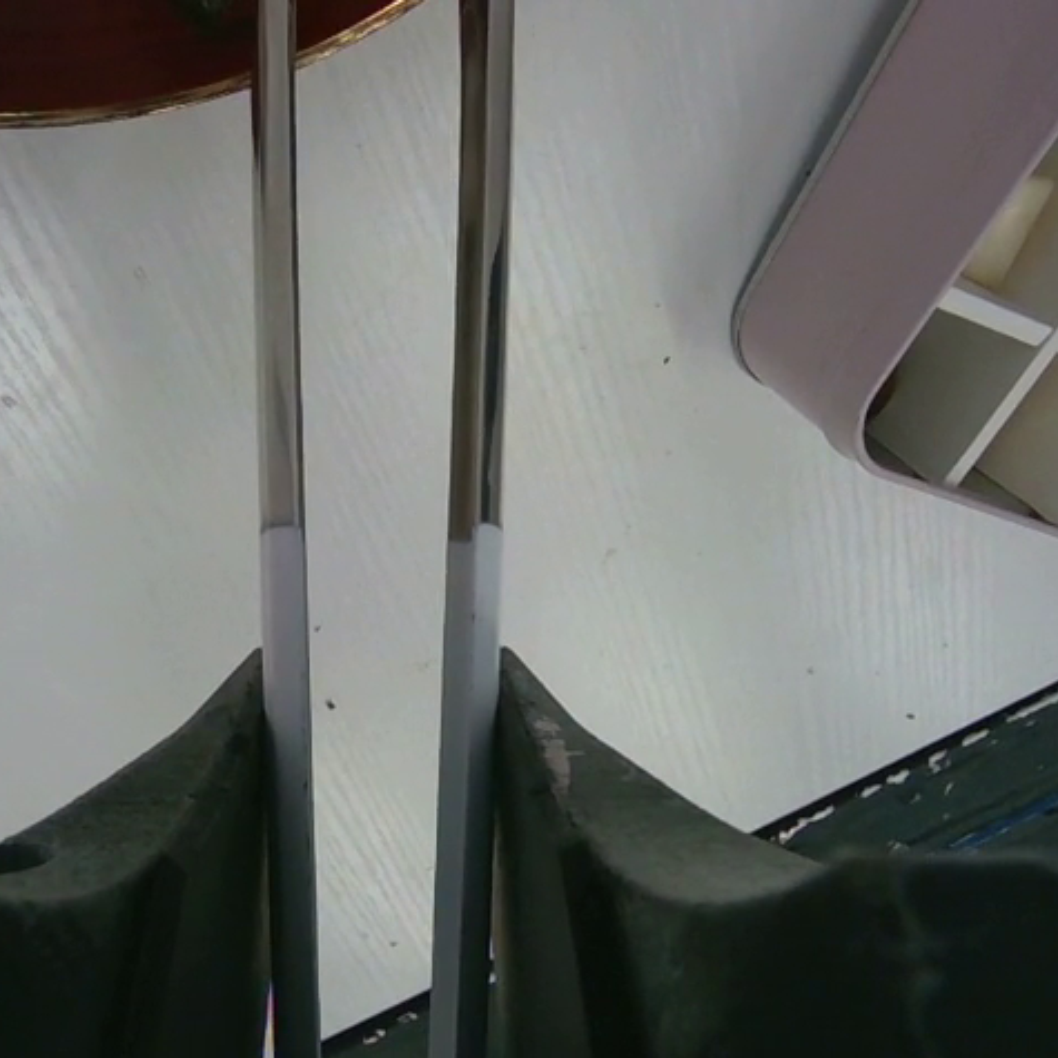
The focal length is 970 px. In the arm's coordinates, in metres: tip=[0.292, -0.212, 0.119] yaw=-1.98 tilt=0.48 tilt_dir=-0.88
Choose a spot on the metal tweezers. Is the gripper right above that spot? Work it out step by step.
Metal tweezers: pixel (468, 667)
Where the gripper would land: (287, 424)
Error right in the image ≈ 0.004 m
Error up in the image ≈ 0.019 m, after correcting for the viewing angle (in raw pixels, the point is below the landing spot)
Image right, in the arm's axes = (cos(yaw), sin(yaw)) = (cos(-1.98), sin(-1.98)) = (-0.398, -0.917)
Image up, in the arm's axes = (-sin(yaw), cos(yaw)) = (0.917, -0.398)
Move = error right × image right + error up × image up = 0.004 × (-0.398, -0.917) + 0.019 × (0.917, -0.398) = (0.016, -0.011) m
Goal = tip + move = (0.292, -0.212) + (0.016, -0.011) = (0.308, -0.223) m
Length of the move = √(0.016² + (-0.011)²) = 0.019 m
Lined up (within 0.02 m)? 0.019 < 0.02, so yes
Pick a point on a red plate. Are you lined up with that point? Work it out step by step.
Red plate: pixel (36, 61)
Where the gripper would land: (287, 424)
Error right in the image ≈ -0.046 m
Error up in the image ≈ 0.084 m
Image right, in the arm's axes = (cos(yaw), sin(yaw)) = (cos(-1.98), sin(-1.98)) = (-0.398, -0.917)
Image up, in the arm's axes = (-sin(yaw), cos(yaw)) = (0.917, -0.398)
Move = error right × image right + error up × image up = -0.046 × (-0.398, -0.917) + 0.084 × (0.917, -0.398) = (0.095, 0.009) m
Goal = tip + move = (0.292, -0.212) + (0.095, 0.009) = (0.387, -0.203) m
Length of the move = √(0.095² + 0.009²) = 0.095 m
Lined up (within 0.02 m)? 0.095 ≥ 0.02, so no
